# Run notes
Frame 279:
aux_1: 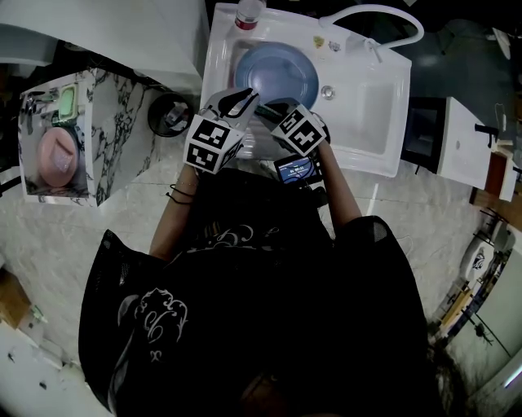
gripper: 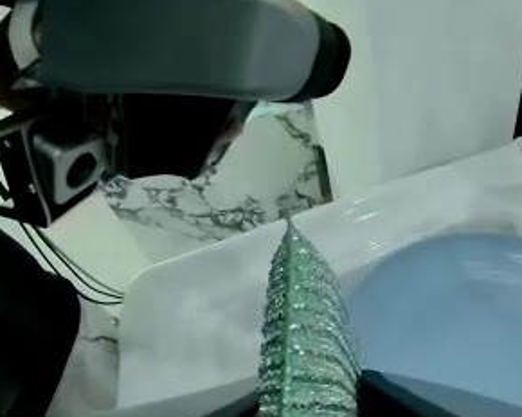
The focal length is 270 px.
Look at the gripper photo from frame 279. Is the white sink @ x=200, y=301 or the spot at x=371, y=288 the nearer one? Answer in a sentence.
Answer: The spot at x=371, y=288 is closer to the camera.
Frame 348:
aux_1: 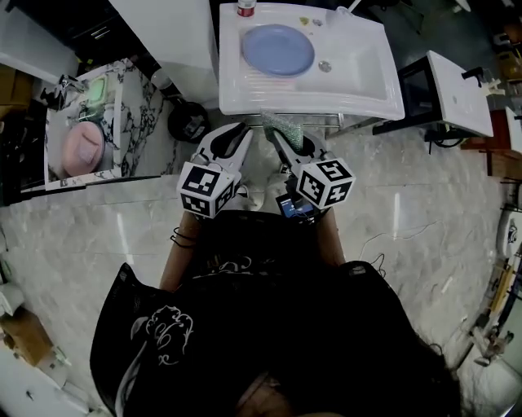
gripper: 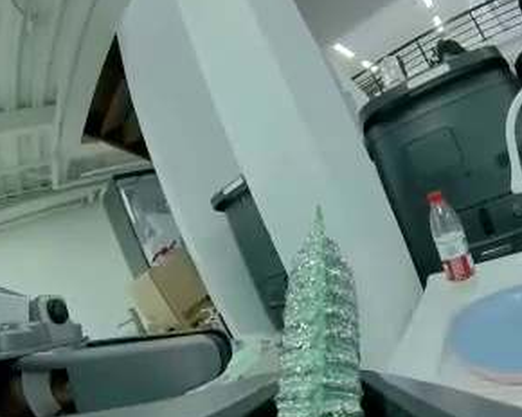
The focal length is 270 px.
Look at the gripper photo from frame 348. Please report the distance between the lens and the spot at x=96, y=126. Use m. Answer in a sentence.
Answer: I'd say 2.585 metres.
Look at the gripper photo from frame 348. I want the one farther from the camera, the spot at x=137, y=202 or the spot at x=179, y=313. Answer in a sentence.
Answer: The spot at x=137, y=202 is more distant.
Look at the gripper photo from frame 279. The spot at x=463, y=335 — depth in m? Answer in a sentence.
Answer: It's about 0.132 metres away.
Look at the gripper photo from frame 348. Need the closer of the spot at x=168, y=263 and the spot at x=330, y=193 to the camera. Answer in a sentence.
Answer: The spot at x=330, y=193 is closer to the camera.
